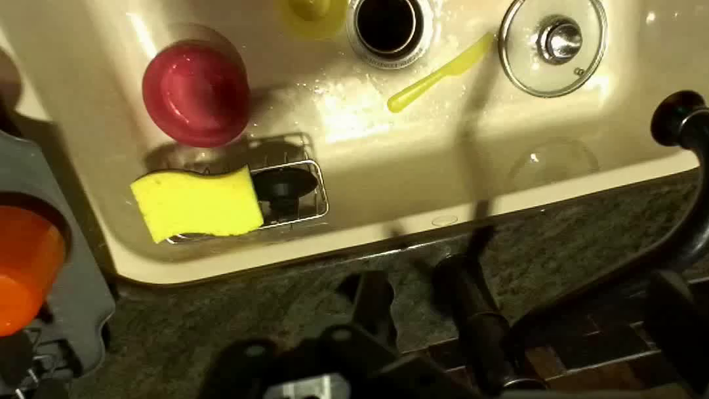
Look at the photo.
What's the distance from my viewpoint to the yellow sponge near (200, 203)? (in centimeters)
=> Its depth is about 51.3 cm.
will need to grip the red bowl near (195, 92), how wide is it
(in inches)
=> 5.1 in
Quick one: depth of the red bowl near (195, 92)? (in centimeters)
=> Around 58.1 cm.
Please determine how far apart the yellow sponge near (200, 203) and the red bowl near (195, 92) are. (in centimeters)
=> Close to 16.0 cm.
